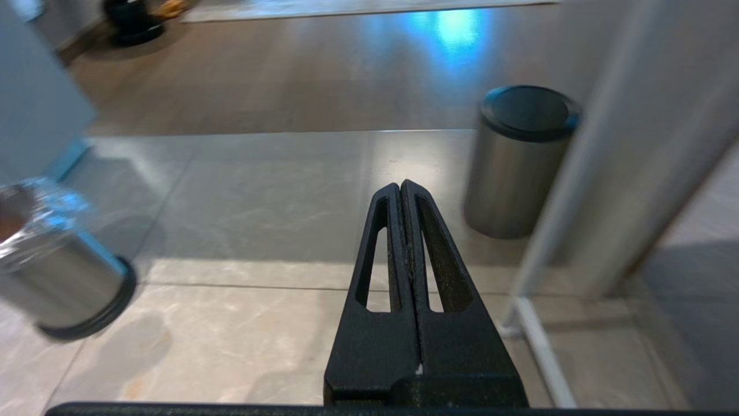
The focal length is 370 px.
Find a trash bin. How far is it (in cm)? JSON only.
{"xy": [529, 116], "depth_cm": 75.6}
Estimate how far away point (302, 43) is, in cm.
170.4
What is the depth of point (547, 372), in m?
0.57
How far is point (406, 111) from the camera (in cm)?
129.7
